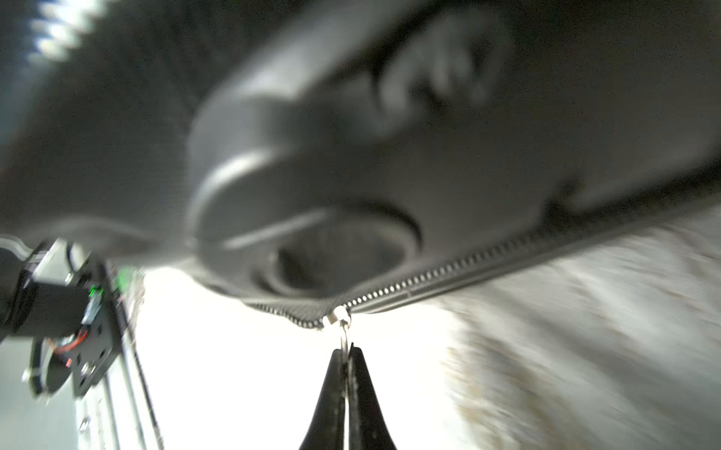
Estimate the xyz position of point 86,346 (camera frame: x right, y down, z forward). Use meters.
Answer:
(-0.324, 0.141, 0.307)

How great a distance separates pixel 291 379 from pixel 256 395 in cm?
3.4

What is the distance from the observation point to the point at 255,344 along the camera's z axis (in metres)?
0.212

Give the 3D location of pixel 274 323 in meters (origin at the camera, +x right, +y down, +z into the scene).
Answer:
(-0.066, 0.079, 0.211)

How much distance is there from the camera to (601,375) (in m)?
0.119

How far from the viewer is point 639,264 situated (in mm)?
126

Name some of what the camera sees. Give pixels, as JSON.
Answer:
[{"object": "zipper track", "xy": [467, 264]}, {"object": "caster wheel", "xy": [304, 218]}]

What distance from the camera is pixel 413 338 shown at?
0.160 meters

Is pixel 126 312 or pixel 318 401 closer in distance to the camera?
pixel 318 401

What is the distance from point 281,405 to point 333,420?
0.497 ft

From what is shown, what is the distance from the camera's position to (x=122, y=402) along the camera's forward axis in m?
0.257

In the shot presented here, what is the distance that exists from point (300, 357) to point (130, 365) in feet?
0.724

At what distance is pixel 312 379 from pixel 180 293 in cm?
19.0

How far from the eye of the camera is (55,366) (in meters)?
0.303

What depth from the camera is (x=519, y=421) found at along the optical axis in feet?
0.413

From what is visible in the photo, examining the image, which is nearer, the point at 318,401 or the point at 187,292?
the point at 318,401

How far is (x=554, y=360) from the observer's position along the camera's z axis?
0.419 feet

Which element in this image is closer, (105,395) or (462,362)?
(462,362)
